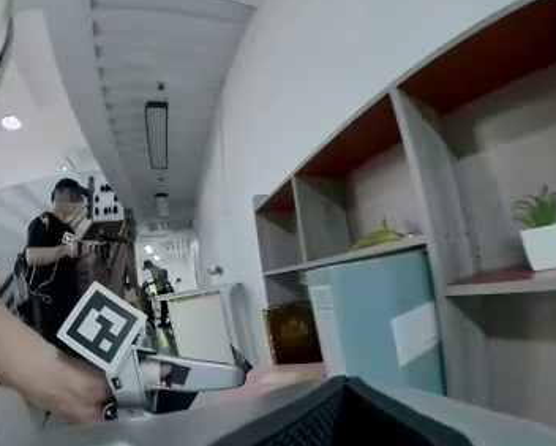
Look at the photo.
> Quick one: depth of point (x=131, y=362) in meters?
roughly 0.192 metres
> Find the depth of point (x=507, y=411). (in meters)
roughly 0.188 metres
> Which one's nearer, point (x=239, y=192) or point (x=184, y=269)?
point (x=239, y=192)
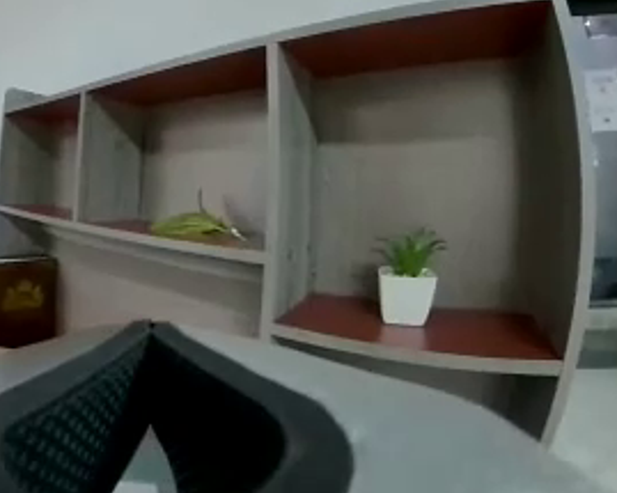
> Quick one: depth of point (x=83, y=312) in meters?
roughly 0.620 metres
> Find the depth of point (x=443, y=159). (in meters)
roughly 0.403 metres
> Which one's nearer, point (x=173, y=90) or point (x=17, y=5)?
point (x=173, y=90)
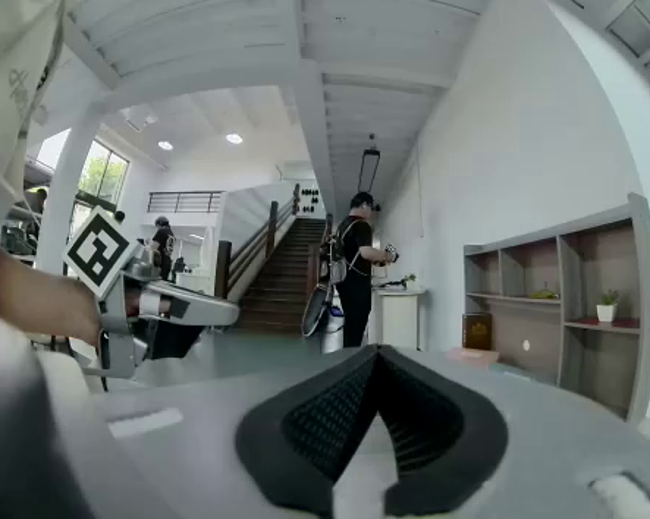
> Quick one: depth of point (x=408, y=381) in meters?
roughly 0.081 metres
> Find the depth of point (x=524, y=356). (in meters)
roughly 0.684 metres
> Which one's nearer, point (x=383, y=321) or point (x=584, y=271)?
point (x=584, y=271)
